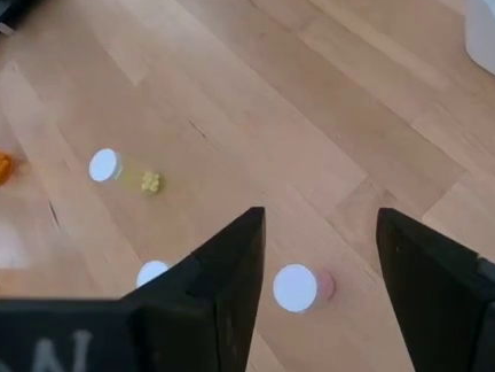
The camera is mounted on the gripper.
Which way and how far, horizontally and vertically, to line the fingers up with the small pink bottle located at (298, 287)? left 0.1 in / down 3.3 in
fingertips to the small pink bottle located at (298, 287), forward component along the tool axis only? roughly 3.0 in
